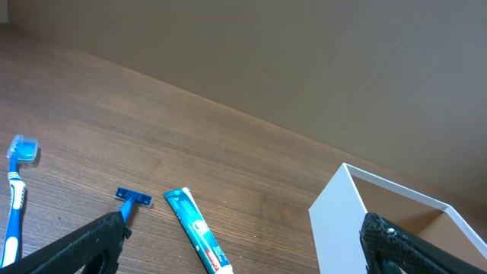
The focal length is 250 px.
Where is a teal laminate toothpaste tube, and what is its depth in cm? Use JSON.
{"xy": [178, 197], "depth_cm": 30.8}
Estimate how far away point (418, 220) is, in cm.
38.7
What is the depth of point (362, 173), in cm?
35.5
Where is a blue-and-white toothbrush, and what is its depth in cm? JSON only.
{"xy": [23, 151], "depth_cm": 27.8}
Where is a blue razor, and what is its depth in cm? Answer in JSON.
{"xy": [132, 197], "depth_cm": 27.7}
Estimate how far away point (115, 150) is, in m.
0.35
